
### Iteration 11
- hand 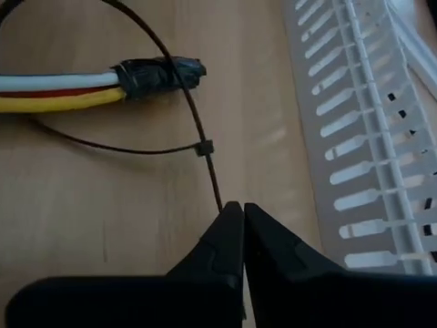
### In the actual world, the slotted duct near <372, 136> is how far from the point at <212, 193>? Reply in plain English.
~0.092 m

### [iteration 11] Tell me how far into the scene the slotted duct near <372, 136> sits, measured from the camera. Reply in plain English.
It's roughly 0.160 m from the lens.

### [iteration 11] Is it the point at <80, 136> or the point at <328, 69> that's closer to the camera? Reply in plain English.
The point at <80, 136> is nearer.


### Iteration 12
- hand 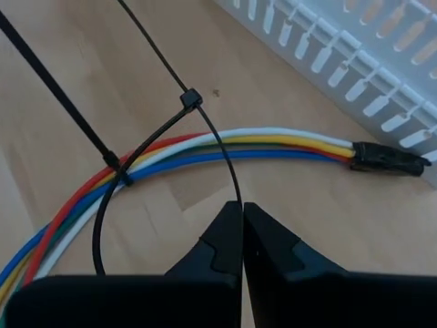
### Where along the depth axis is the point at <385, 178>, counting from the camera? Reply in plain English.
Around 0.195 m.

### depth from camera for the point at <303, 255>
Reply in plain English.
0.067 m.

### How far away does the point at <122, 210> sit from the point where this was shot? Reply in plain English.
That's 0.187 m.

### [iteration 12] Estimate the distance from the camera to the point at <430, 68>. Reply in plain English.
Depth: 0.202 m.


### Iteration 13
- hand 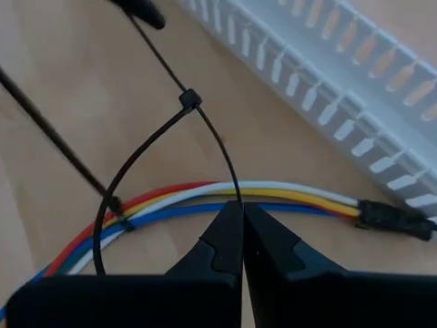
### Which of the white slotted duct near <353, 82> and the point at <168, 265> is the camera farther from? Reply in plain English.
The white slotted duct near <353, 82> is the more distant one.

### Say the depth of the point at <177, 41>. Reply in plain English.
Somewhere near 0.234 m.

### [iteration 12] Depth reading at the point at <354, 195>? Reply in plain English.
Its depth is about 0.192 m.

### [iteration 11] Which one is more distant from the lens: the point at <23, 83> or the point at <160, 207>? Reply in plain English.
The point at <160, 207>, it's more distant.

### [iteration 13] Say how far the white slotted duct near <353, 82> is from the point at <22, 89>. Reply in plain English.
Straight line: 0.252 m.

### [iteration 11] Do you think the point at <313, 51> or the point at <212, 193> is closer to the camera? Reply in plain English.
Closer: the point at <212, 193>

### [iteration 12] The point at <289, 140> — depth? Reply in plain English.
I'd estimate 0.190 m.

